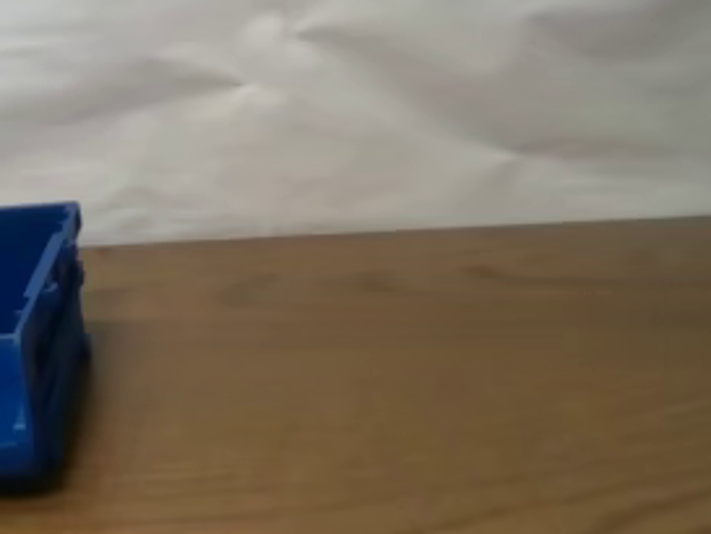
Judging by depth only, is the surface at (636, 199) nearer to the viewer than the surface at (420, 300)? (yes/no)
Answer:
no
